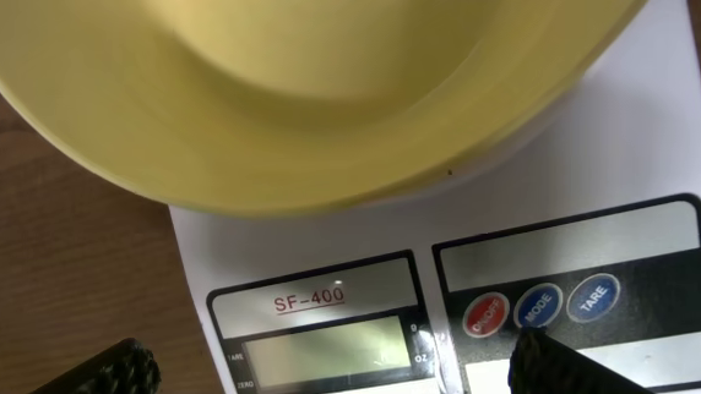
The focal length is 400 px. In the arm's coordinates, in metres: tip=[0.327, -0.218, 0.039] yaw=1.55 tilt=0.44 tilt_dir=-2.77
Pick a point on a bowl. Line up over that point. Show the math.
Bowl: pixel (304, 110)
Going straight down, the gripper lands at: (346, 326)
Gap right in the picture: about -0.008 m
Gap up in the picture: about 0.061 m
Picture right, in the arm's axes = (cos(yaw), sin(yaw)) = (cos(1.55), sin(1.55)) = (0.021, 1.000)
Picture up, in the arm's axes = (-sin(yaw), cos(yaw)) = (-1.000, 0.021)
Move = gap right * picture right + gap up * picture up = -0.008 * (0.021, 1.000) + 0.061 * (-1.000, 0.021) = (-0.061, -0.007) m
Goal = tip + move = (0.327, -0.218) + (-0.061, -0.007) = (0.266, -0.225) m
Distance to move = sqrt((-0.061)^2 + (-0.007)^2) = 0.061 m
Lined up before moving (within 0.02 m)? 0.061 >= 0.02, so no
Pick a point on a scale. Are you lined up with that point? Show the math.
Scale: pixel (330, 245)
Going straight down, the gripper lands at: (346, 326)
Gap right in the picture: about -0.005 m
Gap up in the picture: about 0.026 m
Picture right, in the arm's axes = (cos(yaw), sin(yaw)) = (cos(1.55), sin(1.55)) = (0.021, 1.000)
Picture up, in the arm's axes = (-sin(yaw), cos(yaw)) = (-1.000, 0.021)
Move = gap right * picture right + gap up * picture up = -0.005 * (0.021, 1.000) + 0.026 * (-1.000, 0.021) = (-0.026, -0.004) m
Goal = tip + move = (0.327, -0.218) + (-0.026, -0.004) = (0.301, -0.222) m
Distance to move = sqrt((-0.026)^2 + (-0.004)^2) = 0.026 m
Lined up (within 0.02 m)? 0.026 >= 0.02, so no
